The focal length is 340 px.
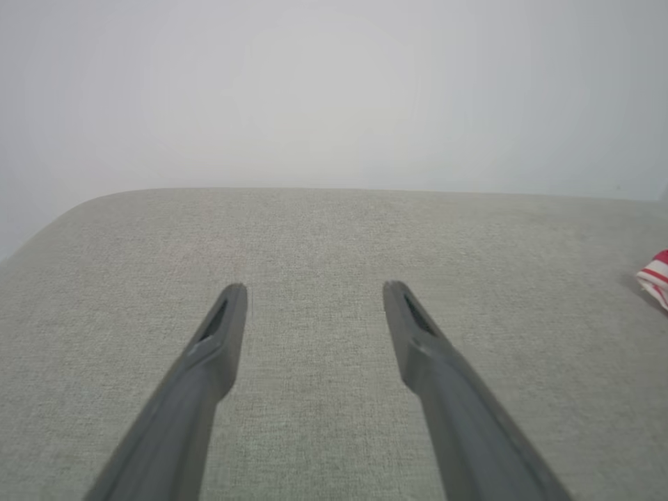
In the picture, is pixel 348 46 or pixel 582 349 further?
pixel 348 46

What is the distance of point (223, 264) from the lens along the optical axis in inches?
11.85

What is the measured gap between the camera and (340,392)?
207 mm

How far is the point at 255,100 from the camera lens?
0.536 m

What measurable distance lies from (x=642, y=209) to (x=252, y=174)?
0.570 m

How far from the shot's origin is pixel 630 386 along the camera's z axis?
0.218 metres

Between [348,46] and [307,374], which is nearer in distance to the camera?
[307,374]

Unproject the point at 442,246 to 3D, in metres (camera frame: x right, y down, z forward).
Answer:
(0.102, -0.004, 0.331)

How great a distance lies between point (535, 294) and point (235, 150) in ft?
1.625

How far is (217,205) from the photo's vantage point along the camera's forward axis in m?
0.407

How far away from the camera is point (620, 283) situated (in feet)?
0.970

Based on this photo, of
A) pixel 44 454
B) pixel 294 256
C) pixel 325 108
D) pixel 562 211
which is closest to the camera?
pixel 44 454

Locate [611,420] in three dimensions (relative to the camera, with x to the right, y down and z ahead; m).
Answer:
(0.161, 0.099, 0.202)

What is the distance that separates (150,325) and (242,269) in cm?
8.4

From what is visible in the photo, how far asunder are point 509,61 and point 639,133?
0.305 metres

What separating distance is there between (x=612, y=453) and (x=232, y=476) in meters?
0.203

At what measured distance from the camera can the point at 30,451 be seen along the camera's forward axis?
0.174 m

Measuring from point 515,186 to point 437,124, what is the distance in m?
0.210

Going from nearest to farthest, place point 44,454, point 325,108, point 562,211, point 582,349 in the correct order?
point 44,454, point 582,349, point 562,211, point 325,108

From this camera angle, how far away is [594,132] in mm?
611

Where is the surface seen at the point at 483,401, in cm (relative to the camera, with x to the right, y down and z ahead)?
(2.8, 2.8, 6.5)

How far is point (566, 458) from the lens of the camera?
18.7cm

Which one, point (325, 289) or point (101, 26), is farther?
point (101, 26)
